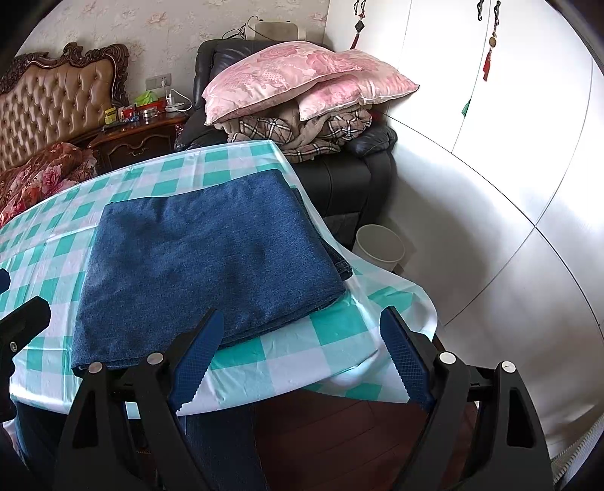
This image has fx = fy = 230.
> How far away from the viewer does the spot at (409, 352) sit, in cm?
approximately 7.8 cm
> distance from the spot at (258, 223) to the spot at (399, 437), in cm?
approximately 93.9 cm
> farther from camera: the spot at (463, 280) or the spot at (191, 71)?
the spot at (191, 71)
> What's the range from the camera to the spot at (353, 355), in cm?
approximately 21.9 cm
